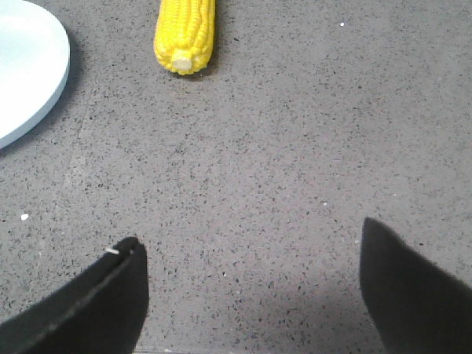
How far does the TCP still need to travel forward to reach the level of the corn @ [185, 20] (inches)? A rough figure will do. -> It's 10in.
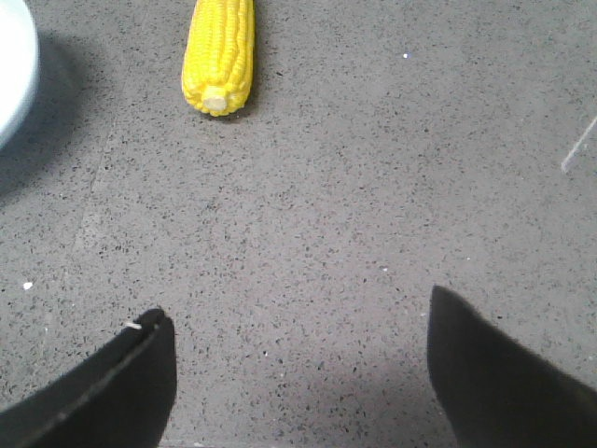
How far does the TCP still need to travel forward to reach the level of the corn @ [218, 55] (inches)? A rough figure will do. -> It's 9in.
